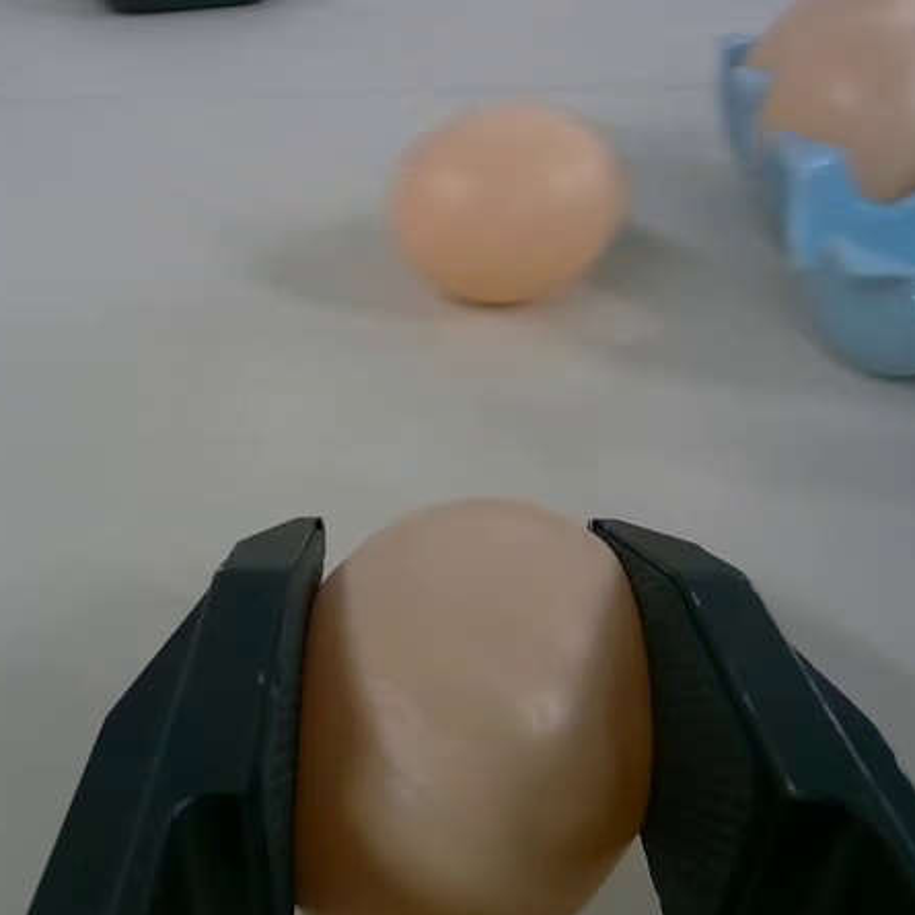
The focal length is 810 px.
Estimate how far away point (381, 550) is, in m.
0.09
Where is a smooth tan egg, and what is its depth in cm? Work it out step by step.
Location: (508, 200)
Endpoints: (406, 256), (612, 153)
Size in the image = √((612 − 406)² + (256 − 153)²) = 230 px
True size ≈ 4.9 cm
Distance = focal length × true size / size in the image = 810 × 4.9 / 230 = 17.3 cm
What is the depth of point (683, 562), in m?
0.08
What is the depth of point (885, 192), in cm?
17.6
